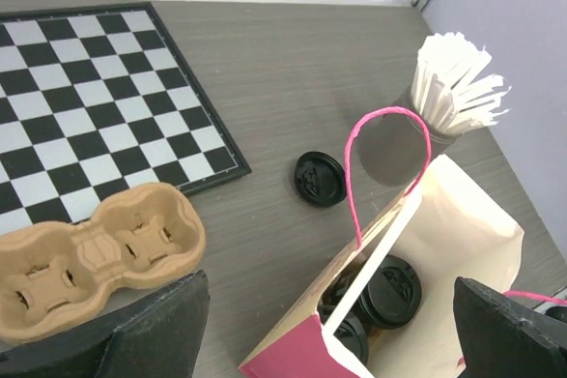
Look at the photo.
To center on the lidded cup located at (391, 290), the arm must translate right.
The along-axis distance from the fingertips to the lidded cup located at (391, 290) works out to 184 mm.
